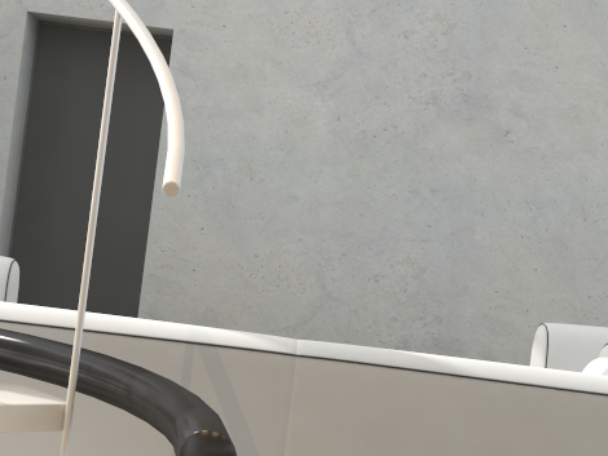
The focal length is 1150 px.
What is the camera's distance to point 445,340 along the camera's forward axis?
7.03 m

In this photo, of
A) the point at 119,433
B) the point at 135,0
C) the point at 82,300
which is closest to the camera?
the point at 82,300

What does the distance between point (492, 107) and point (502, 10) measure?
0.60 m

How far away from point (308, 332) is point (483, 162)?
1488 mm

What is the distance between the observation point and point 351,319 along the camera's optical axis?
7007mm

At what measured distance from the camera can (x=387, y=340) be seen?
23.0 feet

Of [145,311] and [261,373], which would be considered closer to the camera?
[261,373]

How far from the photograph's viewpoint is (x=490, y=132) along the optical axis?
7.03 meters

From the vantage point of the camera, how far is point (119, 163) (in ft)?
23.9

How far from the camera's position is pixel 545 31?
23.0 feet

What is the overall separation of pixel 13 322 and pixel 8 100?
3.95 metres

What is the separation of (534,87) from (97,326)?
14.5ft

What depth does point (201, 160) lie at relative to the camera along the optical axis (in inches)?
274

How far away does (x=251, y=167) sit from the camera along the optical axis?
6.97 metres

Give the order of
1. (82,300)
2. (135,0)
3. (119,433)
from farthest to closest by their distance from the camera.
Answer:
(135,0) → (119,433) → (82,300)

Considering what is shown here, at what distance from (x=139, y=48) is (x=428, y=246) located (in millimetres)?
2222

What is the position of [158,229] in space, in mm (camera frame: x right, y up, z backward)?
(-886, -7, -6952)

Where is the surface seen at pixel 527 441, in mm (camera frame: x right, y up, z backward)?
(629, -602, -3285)

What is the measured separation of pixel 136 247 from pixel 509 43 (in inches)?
104

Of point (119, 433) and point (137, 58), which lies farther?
point (137, 58)

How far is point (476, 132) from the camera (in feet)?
23.0

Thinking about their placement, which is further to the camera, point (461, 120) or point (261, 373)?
point (461, 120)

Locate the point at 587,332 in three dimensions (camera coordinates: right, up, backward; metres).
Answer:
(1.35, -0.50, -5.52)
